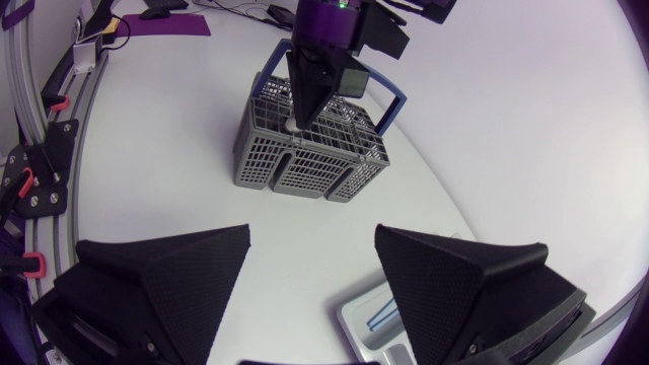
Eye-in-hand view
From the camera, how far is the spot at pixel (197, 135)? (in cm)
35.7 centimeters.
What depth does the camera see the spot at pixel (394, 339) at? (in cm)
24.3 centimeters.
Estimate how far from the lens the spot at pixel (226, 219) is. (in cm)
29.6 centimeters.
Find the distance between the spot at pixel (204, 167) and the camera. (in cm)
32.8 centimeters.
